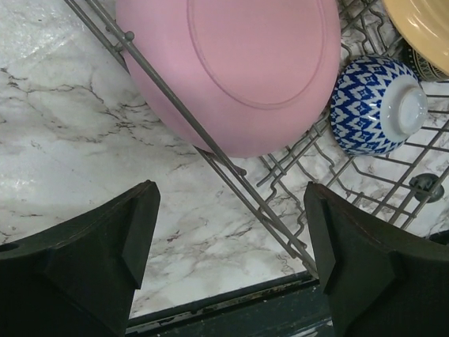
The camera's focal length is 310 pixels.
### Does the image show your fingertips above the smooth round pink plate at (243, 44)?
Nope

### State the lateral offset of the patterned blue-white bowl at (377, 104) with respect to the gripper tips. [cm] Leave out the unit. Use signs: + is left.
-13.7

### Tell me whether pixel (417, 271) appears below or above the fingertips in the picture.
Below

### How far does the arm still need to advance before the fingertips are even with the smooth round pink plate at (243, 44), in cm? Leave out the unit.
11.6

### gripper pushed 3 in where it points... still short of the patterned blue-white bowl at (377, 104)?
Yep

